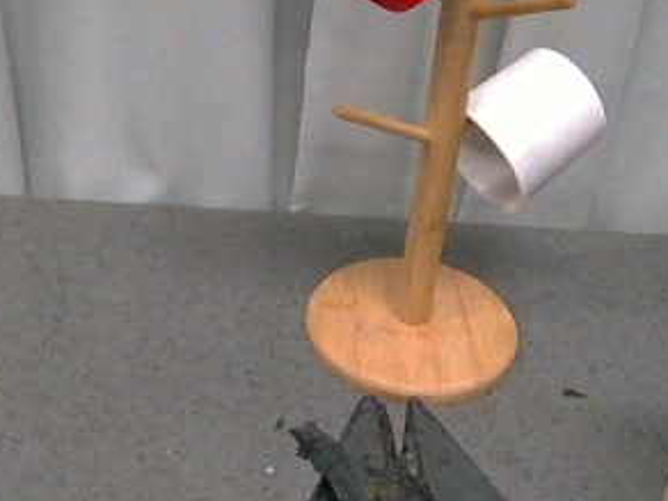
Q: Give the depth of the cup seen at (536, 113) relative to the camera. Answer in meters.
A: 0.485 metres.
Q: How broad is the cup seen at (536, 113)? Answer in meters.
A: 0.063 metres.
Q: What length does the cup seen at (536, 113) have? Answer in meters.
A: 0.092 metres.
